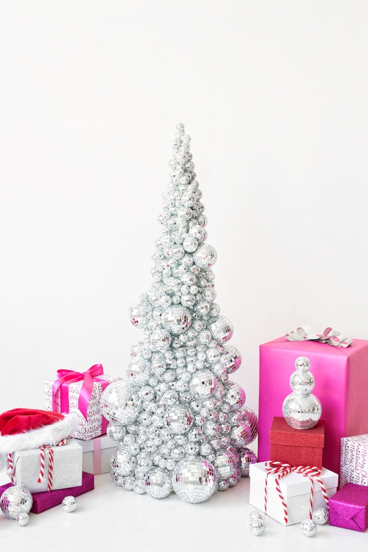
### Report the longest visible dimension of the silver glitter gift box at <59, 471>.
15 centimeters.

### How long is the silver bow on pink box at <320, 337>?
16 centimeters.

